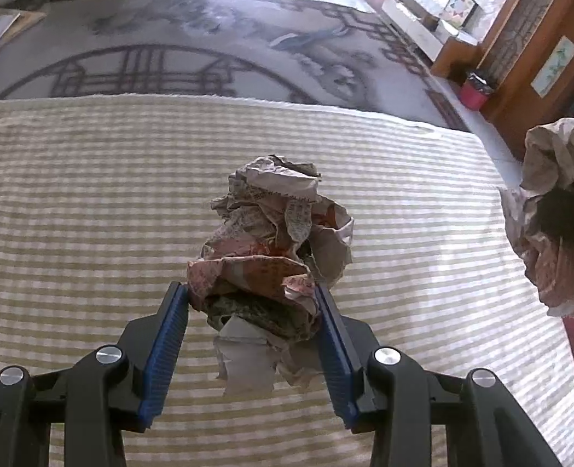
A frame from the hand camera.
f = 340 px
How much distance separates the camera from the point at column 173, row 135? 10.8 inches
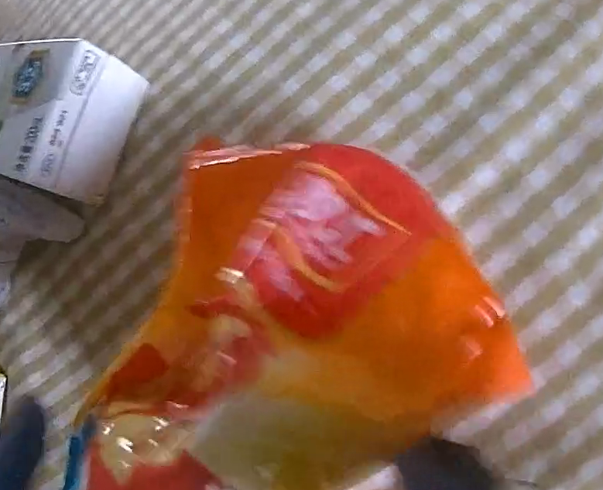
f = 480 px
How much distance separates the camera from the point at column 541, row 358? 4.3 inches
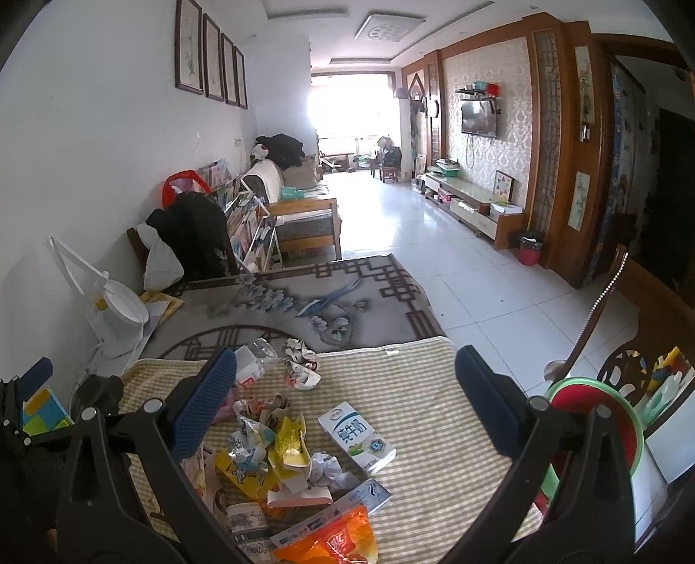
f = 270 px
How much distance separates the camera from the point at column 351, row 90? 170.5 inches
